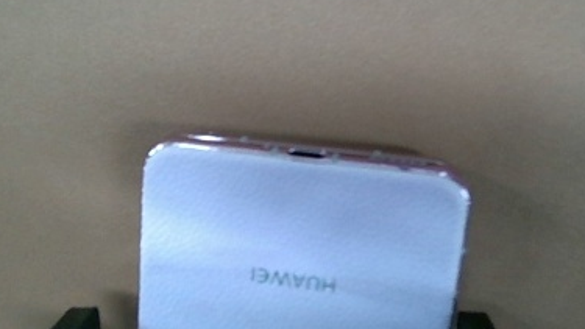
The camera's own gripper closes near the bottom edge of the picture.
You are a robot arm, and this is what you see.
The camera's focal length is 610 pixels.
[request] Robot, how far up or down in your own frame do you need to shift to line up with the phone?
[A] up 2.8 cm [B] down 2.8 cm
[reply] [A]
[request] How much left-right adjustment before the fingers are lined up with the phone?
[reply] Right 0.5 cm.
